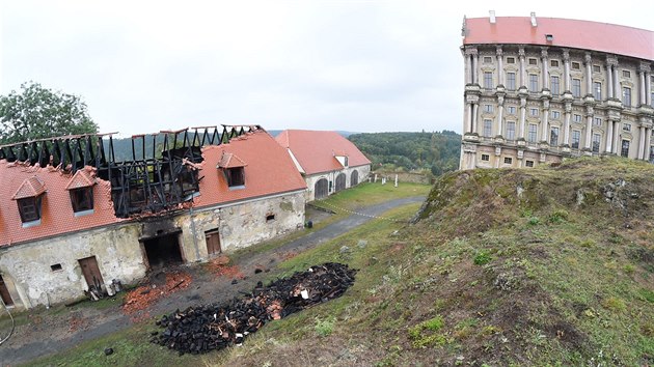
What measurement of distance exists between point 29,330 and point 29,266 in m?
3.84

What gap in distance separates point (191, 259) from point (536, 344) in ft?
79.8

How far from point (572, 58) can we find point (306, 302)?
49.8m

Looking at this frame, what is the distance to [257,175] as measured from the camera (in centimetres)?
3019

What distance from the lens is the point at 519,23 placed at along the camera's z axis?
47.2 meters

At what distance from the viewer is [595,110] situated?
1768 inches

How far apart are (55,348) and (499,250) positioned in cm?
2240

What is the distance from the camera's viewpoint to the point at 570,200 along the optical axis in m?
18.0

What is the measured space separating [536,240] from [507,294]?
5274 mm

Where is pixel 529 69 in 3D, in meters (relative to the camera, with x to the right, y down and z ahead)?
(28.27, -15.83, 45.69)

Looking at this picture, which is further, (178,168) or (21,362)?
(178,168)

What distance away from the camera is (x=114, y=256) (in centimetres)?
2292

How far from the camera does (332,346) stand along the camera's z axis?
33.0 ft

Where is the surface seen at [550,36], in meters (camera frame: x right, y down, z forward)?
(30.63, -20.11, 44.91)

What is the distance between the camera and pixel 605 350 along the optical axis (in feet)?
24.9

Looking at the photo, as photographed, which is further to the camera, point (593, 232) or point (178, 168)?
point (178, 168)

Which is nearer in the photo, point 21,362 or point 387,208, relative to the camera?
point 21,362

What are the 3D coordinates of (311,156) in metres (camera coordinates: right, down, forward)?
(-2.22, -4.05, 48.31)

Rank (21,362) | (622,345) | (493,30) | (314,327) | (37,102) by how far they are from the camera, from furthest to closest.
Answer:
(493,30), (37,102), (21,362), (314,327), (622,345)

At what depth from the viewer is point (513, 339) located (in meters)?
7.93

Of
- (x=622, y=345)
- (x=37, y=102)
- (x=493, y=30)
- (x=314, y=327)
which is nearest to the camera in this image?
(x=622, y=345)

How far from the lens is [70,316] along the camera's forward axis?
20.1 meters

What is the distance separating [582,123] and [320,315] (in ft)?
162
